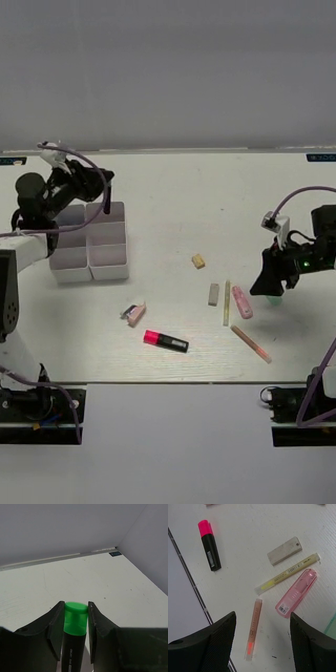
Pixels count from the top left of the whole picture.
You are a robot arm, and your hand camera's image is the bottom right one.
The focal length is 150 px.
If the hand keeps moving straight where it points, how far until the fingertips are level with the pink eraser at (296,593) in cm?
Roughly 6.9 cm.
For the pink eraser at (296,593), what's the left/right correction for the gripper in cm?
4.7 cm right to line up with the pink eraser at (296,593).
